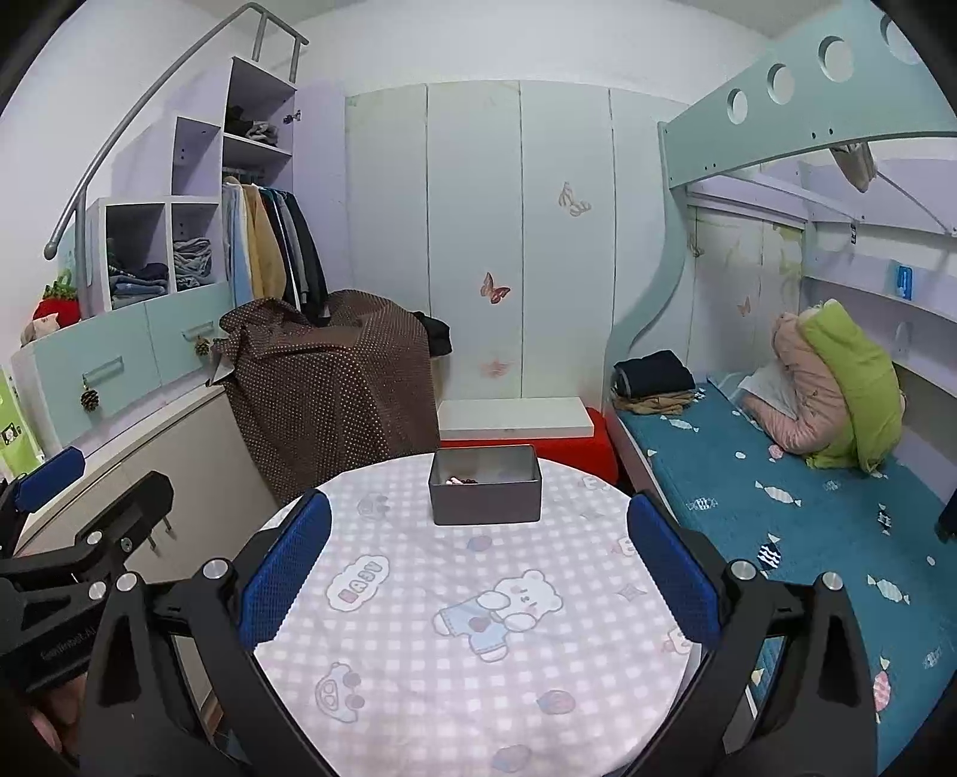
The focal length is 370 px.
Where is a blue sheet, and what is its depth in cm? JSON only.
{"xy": [712, 484], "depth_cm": 89.9}
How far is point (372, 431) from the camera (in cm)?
90.5
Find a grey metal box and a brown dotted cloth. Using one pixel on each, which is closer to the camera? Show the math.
Grey metal box: pixel (506, 495), depth ≈ 45.4 cm
Brown dotted cloth: pixel (337, 397), depth ≈ 88.4 cm
Depths: 45.4 < 88.4
Closer: grey metal box
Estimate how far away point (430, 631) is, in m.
0.313
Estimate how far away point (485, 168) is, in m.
1.340
